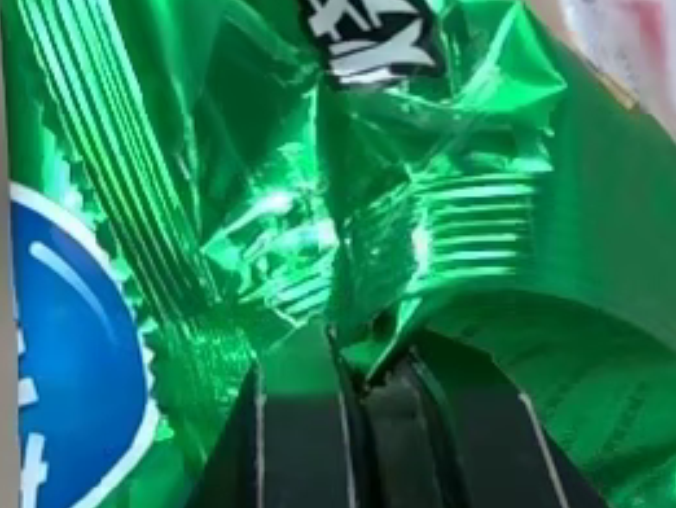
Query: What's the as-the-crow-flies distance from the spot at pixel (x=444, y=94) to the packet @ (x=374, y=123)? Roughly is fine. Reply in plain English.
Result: The distance is about 8 mm.
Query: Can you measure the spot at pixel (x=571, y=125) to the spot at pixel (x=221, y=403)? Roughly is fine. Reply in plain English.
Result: Around 46 mm.
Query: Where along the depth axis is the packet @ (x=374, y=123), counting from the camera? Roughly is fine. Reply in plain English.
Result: I'd estimate 107 mm.
